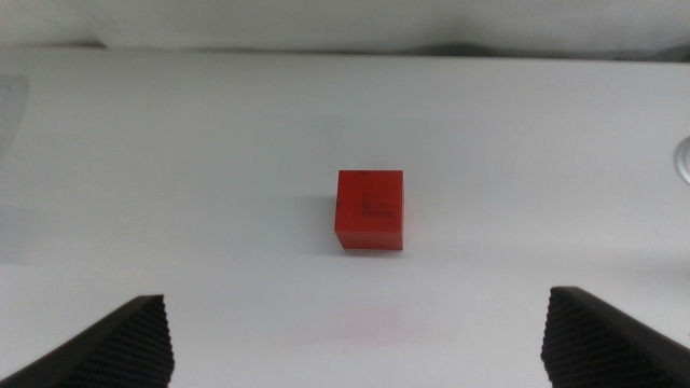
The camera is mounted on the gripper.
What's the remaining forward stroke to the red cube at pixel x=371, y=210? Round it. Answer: 24 centimetres.
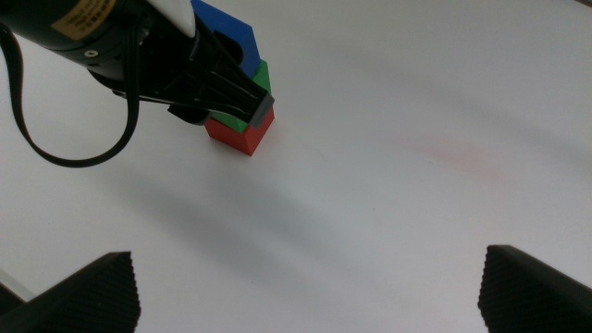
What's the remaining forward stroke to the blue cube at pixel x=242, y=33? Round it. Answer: 21 centimetres.
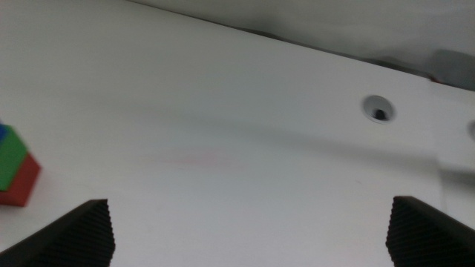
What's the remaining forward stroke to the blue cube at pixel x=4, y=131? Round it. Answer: 20 centimetres.
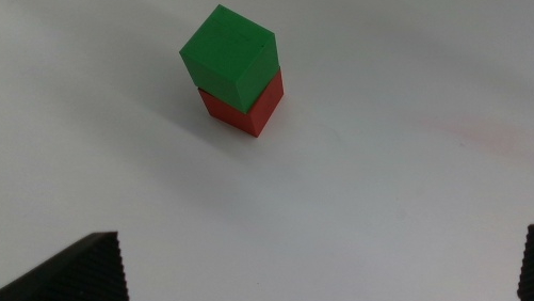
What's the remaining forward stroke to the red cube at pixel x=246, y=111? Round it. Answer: 26 centimetres.
